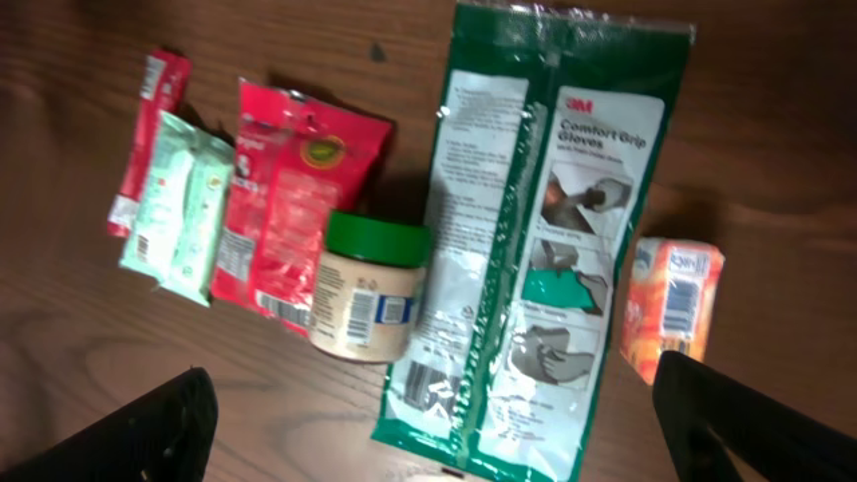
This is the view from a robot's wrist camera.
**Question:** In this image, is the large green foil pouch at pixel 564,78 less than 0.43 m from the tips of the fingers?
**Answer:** Yes

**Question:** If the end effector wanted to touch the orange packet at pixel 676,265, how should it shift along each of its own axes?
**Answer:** 0.124 m to the right / 0.030 m down / 0.118 m forward

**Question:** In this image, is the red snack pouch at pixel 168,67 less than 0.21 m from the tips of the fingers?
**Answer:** No

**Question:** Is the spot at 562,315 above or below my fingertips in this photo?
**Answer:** Above

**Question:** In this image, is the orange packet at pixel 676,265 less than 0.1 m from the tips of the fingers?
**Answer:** No

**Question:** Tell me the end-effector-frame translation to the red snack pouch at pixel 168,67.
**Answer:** 0.204 m to the left / 0.053 m up / 0.292 m forward

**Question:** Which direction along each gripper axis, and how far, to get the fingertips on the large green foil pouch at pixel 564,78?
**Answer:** 0.084 m to the right / 0.051 m up / 0.210 m forward

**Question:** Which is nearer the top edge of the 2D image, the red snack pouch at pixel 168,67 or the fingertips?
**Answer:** The red snack pouch at pixel 168,67

